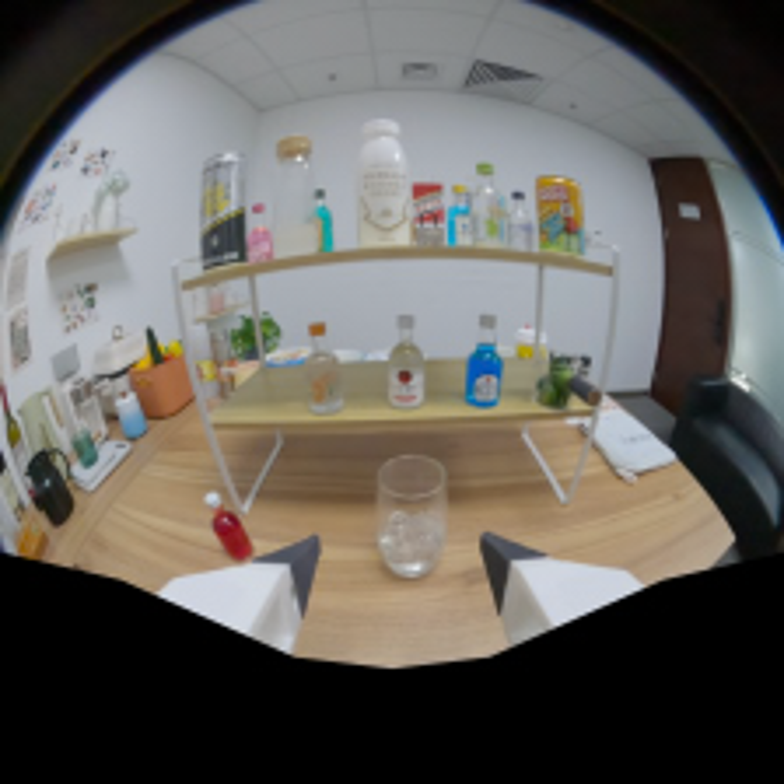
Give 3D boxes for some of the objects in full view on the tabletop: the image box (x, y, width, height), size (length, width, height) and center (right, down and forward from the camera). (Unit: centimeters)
1. small red bottle: [203, 494, 49, 66]; [3.3, 2.4, 9.9]; [-19.0, 16.4, 29.8] cm
2. clear drinking glass: [378, 455, 70, 123]; [6.8, 6.4, 13.5]; [2.0, 13.8, 29.2] cm

